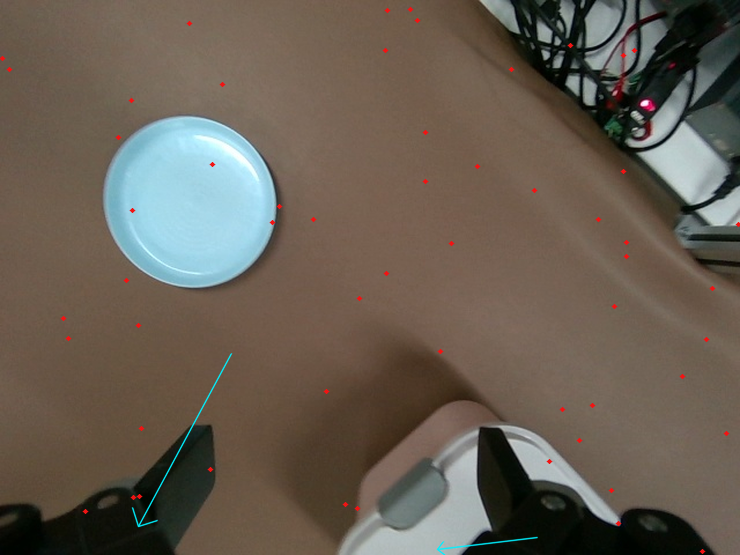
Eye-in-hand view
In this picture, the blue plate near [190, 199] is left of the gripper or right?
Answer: I'd say left.
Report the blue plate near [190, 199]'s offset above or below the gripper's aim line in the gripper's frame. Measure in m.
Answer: The blue plate near [190, 199] is 0.125 m up.
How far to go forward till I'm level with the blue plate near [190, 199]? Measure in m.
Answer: Something like 0.348 m.
